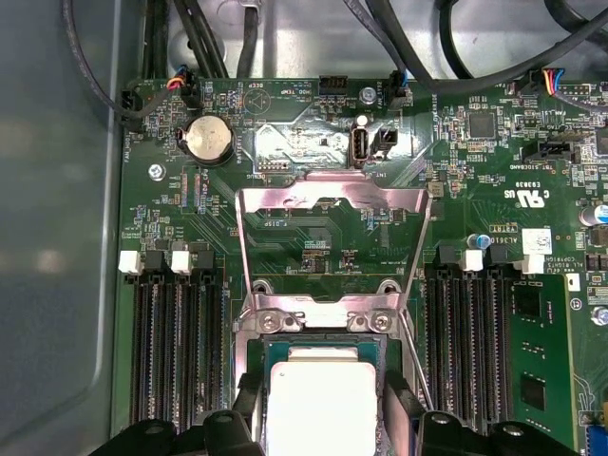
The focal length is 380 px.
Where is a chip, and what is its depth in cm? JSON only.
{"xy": [482, 123], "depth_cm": 17.0}
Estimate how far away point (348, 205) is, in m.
0.167
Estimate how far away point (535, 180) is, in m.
0.168
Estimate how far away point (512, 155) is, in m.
0.169
